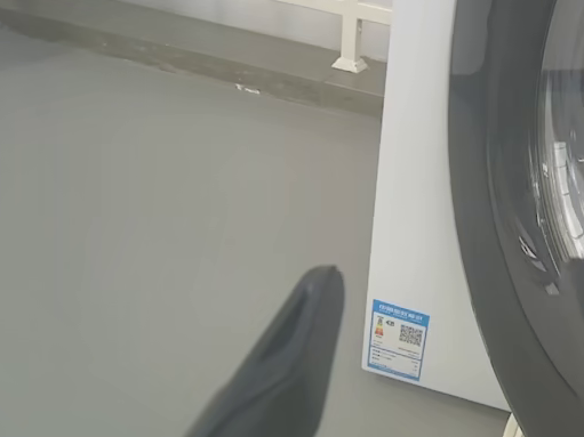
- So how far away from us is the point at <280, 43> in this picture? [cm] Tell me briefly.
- The camera is separated from the point at <280, 43> by 136.7 cm.
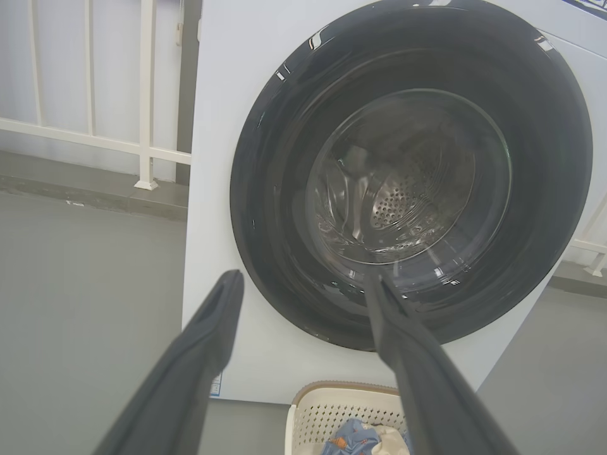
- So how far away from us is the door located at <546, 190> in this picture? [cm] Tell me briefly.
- The camera is separated from the door located at <546, 190> by 39.4 cm.
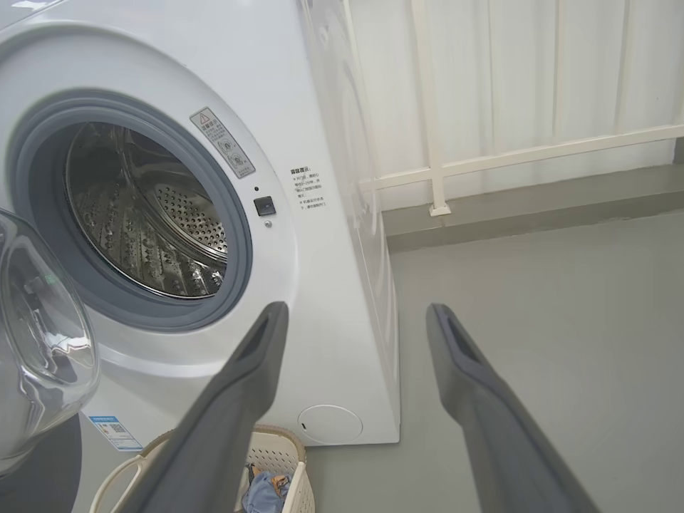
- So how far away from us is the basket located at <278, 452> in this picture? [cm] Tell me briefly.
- The camera is separated from the basket located at <278, 452> by 52.0 cm.
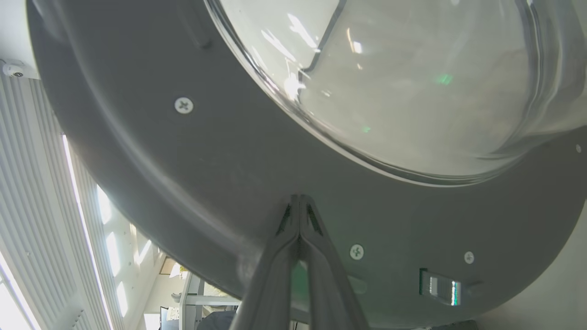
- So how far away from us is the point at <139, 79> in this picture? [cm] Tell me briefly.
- The camera is separated from the point at <139, 79> by 9.1 cm.
